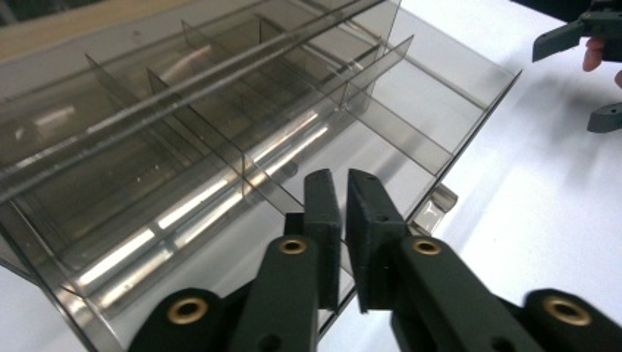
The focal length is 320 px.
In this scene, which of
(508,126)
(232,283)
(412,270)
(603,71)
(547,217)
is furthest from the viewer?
(603,71)

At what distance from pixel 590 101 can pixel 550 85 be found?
42mm

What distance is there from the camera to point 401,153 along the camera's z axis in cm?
26.4

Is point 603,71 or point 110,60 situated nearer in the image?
point 110,60

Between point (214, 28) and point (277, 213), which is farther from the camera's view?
point (214, 28)

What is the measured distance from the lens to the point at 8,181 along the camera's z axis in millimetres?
74

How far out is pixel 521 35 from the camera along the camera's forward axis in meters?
0.41

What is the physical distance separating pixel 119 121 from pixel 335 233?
0.273 ft

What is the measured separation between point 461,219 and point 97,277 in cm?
23.8

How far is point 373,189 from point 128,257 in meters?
0.16

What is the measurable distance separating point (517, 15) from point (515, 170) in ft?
1.00

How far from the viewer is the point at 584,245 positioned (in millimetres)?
231

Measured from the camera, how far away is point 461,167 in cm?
26.3

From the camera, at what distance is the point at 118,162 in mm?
220

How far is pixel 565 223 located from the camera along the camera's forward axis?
0.788 feet

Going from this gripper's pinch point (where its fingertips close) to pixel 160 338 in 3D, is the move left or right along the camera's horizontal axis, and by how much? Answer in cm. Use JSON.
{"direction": "left", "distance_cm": 3.3}

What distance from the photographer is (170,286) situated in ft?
0.60

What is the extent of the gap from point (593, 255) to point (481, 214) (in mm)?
80

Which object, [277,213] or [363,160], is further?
[363,160]

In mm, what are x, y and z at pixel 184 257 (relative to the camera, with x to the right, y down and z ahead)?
(-76, 49, 190)

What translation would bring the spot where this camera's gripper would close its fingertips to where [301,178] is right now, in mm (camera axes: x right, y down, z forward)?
(-17, -6, 125)

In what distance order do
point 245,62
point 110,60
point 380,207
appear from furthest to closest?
point 110,60 → point 245,62 → point 380,207

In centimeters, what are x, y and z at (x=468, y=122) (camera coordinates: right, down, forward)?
(14.8, -5.0, 29.8)

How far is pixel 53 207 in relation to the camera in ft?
0.64

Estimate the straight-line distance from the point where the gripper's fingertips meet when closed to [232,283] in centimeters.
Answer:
10.9

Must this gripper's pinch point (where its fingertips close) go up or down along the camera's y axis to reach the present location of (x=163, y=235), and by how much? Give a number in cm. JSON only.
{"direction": "down", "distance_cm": 2.9}

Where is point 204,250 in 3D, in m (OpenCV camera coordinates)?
(-0.066, 0.046, 0.197)
